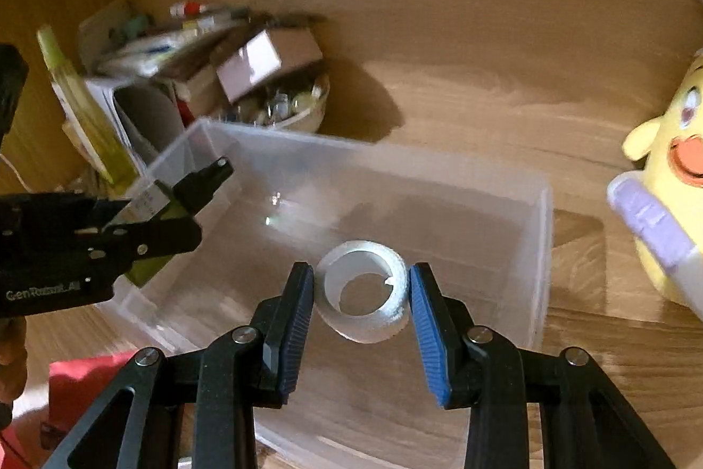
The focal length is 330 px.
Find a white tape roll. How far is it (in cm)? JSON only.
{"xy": [350, 260], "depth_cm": 13.1}
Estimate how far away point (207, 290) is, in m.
0.221
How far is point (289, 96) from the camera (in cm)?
27.7
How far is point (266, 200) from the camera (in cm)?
27.6
